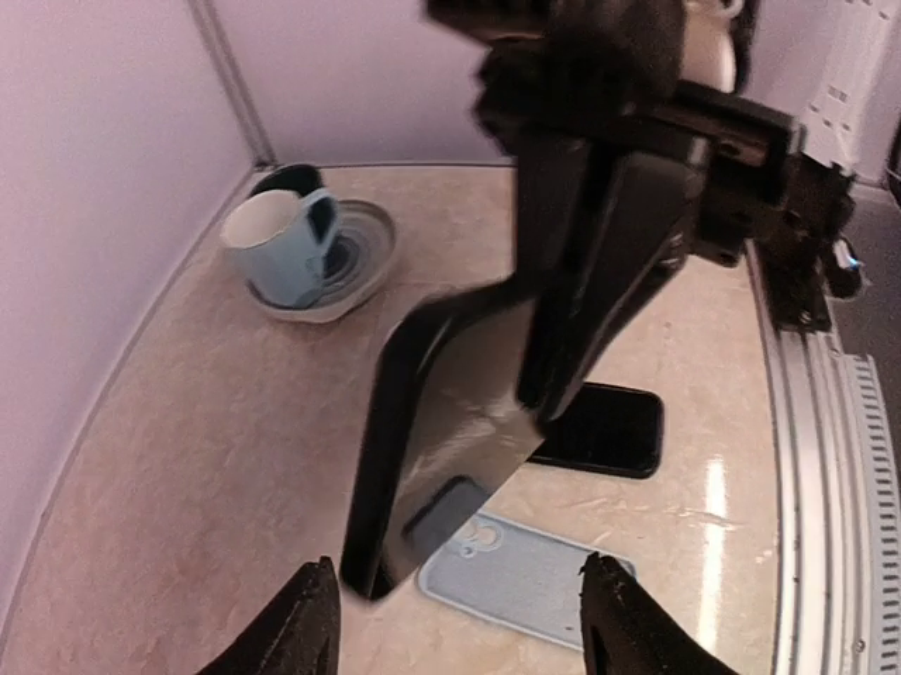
If the mug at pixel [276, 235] were turned to face the phone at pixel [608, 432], would it be facing to the left or right in the photo? Format: JSON Answer: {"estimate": "right"}
If you push the mug sideways from its left side, as seen from the camera, does it move toward the gripper or away from the gripper? Format: JSON Answer: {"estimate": "toward the gripper"}
To centre the phone in a zoomed-in view, which direction should the view window pan, right or left? Format: JSON Answer: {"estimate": "right"}
